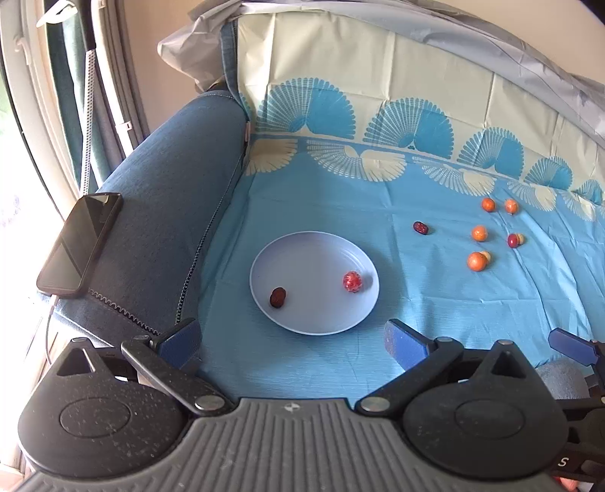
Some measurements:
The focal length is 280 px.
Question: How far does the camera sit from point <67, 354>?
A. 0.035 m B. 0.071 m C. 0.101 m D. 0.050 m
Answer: B

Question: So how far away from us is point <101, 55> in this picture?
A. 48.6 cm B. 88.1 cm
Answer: A

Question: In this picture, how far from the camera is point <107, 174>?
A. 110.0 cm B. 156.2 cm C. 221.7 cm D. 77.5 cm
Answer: D

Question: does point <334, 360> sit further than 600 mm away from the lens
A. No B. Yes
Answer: A

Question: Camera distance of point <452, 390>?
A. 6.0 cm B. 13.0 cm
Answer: A

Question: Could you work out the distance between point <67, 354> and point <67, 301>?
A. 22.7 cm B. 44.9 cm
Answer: A

